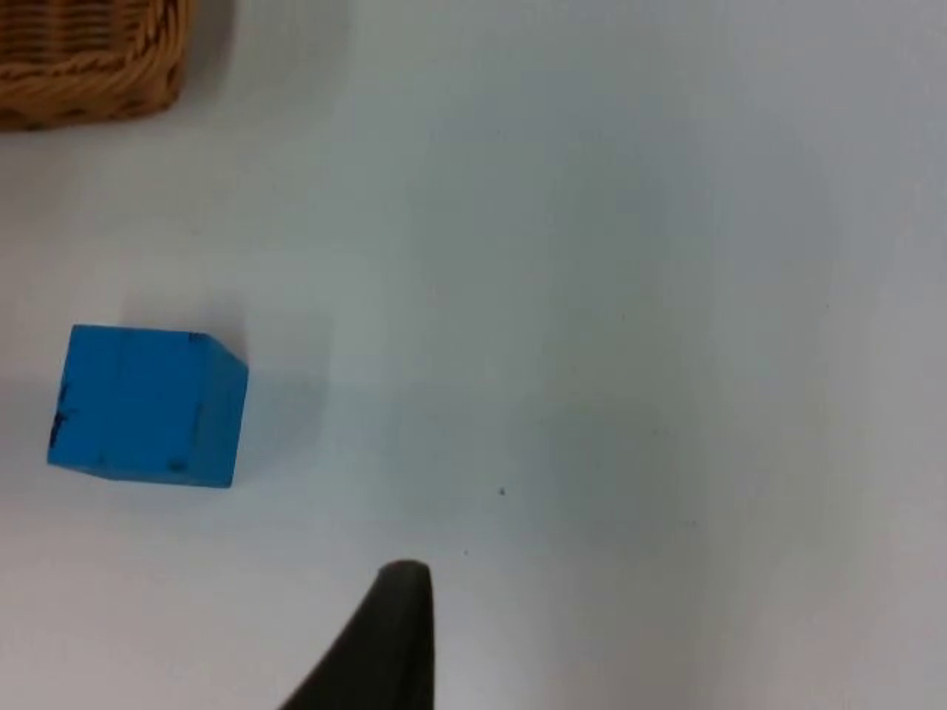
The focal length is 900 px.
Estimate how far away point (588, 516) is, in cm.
34.1
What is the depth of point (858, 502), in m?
0.338
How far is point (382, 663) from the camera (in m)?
0.089
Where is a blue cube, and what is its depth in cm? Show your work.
Pixel: (145, 407)
Opposite edges: (59, 393), (241, 416)
Size in pixels = sqrt((241 - 59)**2 + (416 - 393)**2) = 183 px
Actual size ~ 6.5 cm
Distance from the camera = focal length * actual size / size in pixels = 900 * 6.5 / 183 = 32.0 cm
